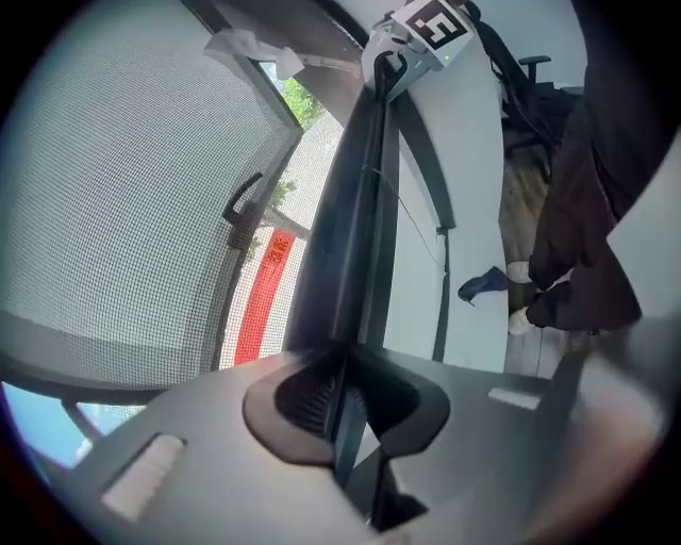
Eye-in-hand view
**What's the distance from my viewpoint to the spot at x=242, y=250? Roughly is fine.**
13 in

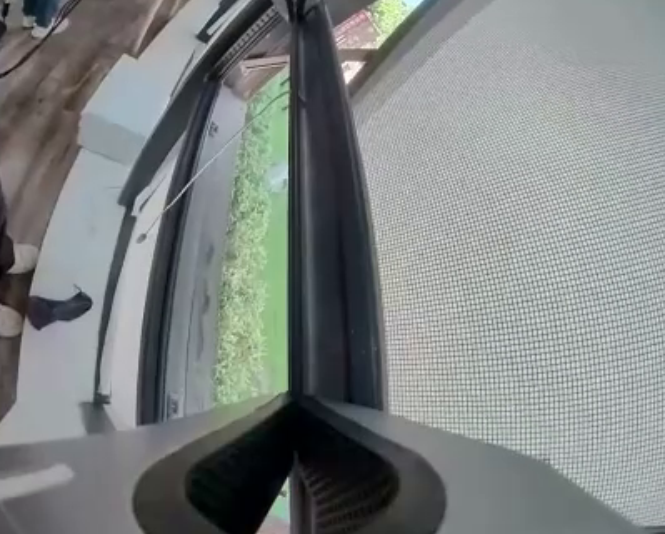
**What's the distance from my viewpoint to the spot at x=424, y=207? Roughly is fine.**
15 in

